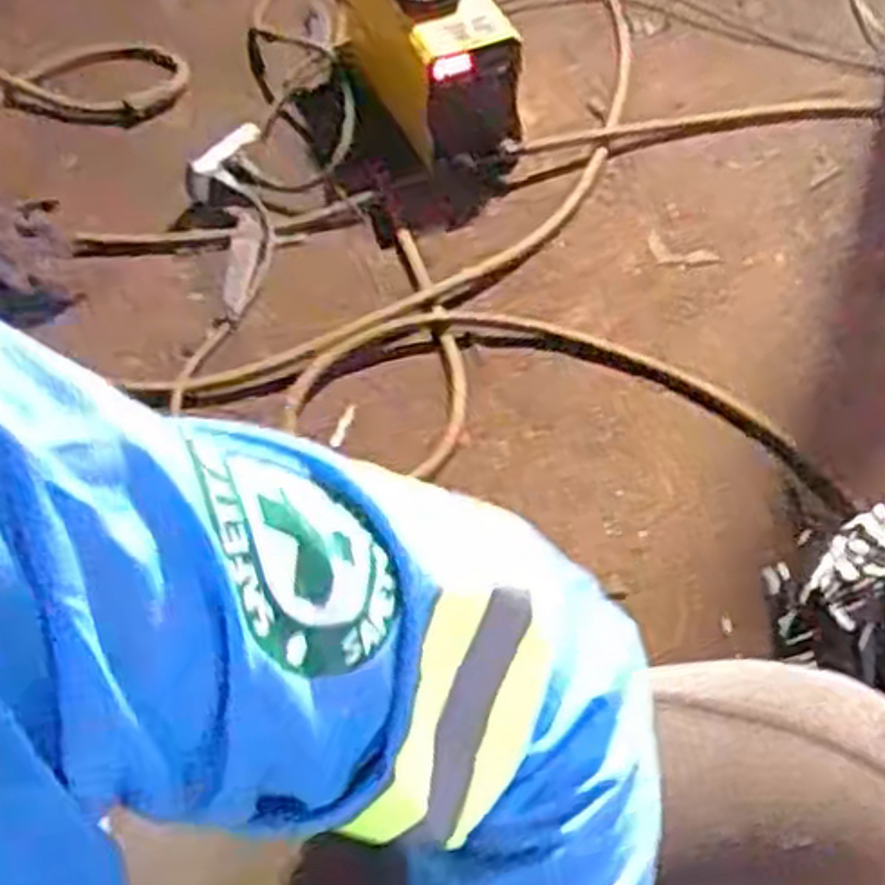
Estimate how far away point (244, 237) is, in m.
1.179
